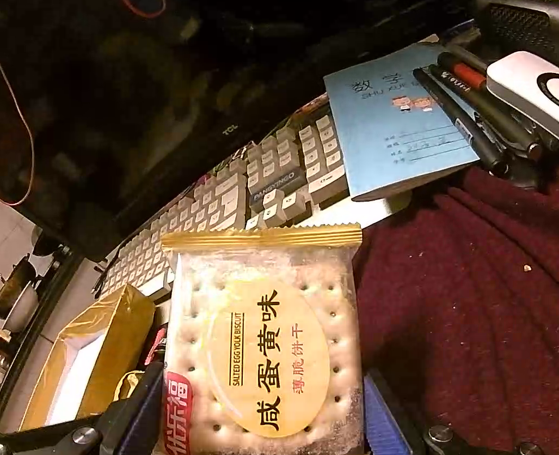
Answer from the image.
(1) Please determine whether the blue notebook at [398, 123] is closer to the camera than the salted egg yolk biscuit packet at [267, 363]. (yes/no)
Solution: No
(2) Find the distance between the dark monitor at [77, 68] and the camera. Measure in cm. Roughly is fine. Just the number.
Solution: 29
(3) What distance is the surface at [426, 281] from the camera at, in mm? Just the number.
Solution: 155
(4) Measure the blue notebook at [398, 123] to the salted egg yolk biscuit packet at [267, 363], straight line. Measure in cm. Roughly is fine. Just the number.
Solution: 19
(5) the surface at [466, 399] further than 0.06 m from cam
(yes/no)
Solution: Yes
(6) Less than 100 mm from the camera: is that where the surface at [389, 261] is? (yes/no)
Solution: No
